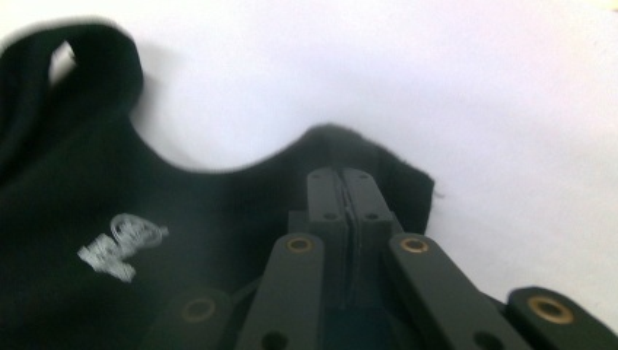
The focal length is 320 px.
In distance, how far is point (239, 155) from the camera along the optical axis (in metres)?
0.138

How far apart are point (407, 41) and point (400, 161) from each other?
9.2 centimetres

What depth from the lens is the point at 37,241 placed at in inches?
3.82

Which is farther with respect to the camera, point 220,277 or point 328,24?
point 328,24

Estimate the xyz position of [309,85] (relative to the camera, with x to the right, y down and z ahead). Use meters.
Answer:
(0.001, -0.044, 0.158)

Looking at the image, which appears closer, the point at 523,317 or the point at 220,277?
the point at 523,317

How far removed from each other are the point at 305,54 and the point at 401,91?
0.178 feet

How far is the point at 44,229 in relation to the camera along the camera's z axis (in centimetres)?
9.9

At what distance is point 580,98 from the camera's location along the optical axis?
15.2cm

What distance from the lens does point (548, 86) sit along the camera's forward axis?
0.510 ft

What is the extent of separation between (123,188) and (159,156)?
17 millimetres

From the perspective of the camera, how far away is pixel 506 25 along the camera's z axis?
0.178 m

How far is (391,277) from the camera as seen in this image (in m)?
0.070

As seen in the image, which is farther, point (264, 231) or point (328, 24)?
point (328, 24)

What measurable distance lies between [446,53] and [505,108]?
4.3 cm

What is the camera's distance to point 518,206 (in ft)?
0.411

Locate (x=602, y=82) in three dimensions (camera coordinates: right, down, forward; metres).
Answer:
(0.146, -0.045, 0.156)

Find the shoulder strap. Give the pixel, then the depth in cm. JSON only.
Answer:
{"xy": [397, 175], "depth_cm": 10.7}
